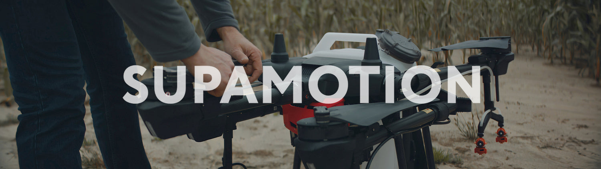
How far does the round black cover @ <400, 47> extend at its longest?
0.18 m.
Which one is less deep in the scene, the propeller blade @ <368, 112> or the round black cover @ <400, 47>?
The propeller blade.
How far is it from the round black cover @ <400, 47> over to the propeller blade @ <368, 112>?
0.53 m.
